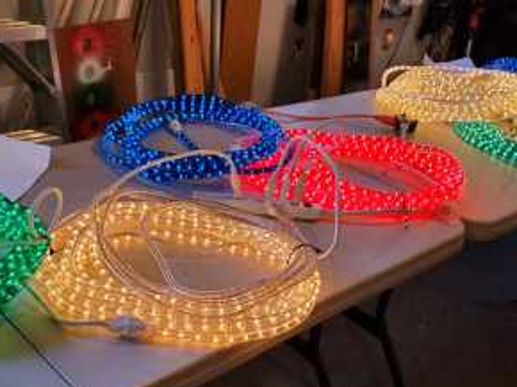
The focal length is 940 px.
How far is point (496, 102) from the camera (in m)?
2.099
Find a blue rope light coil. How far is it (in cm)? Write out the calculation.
Location: (172, 120)
Edges: (98, 143), (284, 132)
Span in the image = sqrt((284 - 98)^2 + (143 - 132)^2) = 186 px
Physical span ≈ 38.7 cm
Depth = focal length * physical span / span in the image = 940 * 38.7 / 186 = 195.6 cm
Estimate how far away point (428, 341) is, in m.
2.684
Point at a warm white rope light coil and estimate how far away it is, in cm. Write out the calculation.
Location: (164, 296)
Edges: (47, 257), (318, 282)
Span in the image = sqrt((318 - 47)^2 + (282 - 257)^2) = 272 px
Physical span ≈ 42.0 cm
Depth = focal length * physical span / span in the image = 940 * 42.0 / 272 = 145.1 cm
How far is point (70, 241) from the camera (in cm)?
152.0
